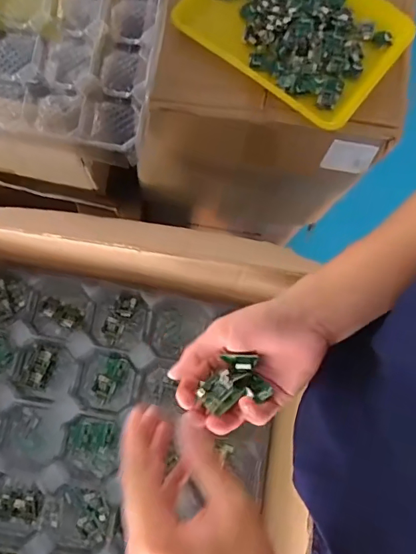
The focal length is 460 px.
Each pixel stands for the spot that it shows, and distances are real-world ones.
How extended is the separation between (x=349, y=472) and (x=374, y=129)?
597 mm

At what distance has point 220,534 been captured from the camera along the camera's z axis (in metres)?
0.266

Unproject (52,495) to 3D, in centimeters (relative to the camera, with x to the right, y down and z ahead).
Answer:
(-18.7, 26.2, 52.4)

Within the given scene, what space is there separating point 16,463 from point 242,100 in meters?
0.620

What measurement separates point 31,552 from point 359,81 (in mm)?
812

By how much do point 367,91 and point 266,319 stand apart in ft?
1.767

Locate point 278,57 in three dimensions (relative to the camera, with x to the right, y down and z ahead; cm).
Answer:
(11.0, -35.2, 75.6)

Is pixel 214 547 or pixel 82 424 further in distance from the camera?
pixel 82 424

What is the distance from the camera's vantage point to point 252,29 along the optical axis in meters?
0.762

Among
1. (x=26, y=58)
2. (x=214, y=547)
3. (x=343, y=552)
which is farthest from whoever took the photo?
(x=26, y=58)

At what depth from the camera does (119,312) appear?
0.579 meters

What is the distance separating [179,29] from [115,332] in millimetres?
497

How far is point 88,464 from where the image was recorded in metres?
0.545

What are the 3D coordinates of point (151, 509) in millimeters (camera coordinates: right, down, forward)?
(-35, 141, 272)

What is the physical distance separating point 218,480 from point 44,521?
34.2cm

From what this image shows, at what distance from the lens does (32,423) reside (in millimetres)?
553

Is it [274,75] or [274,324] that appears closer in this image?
[274,324]

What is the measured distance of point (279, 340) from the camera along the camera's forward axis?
390 mm

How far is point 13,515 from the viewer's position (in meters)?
0.504

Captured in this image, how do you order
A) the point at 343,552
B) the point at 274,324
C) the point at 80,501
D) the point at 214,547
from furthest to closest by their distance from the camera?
1. the point at 80,501
2. the point at 274,324
3. the point at 343,552
4. the point at 214,547

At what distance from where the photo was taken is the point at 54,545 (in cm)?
50.9

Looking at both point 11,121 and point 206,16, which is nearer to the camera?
point 11,121

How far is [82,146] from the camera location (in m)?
0.594
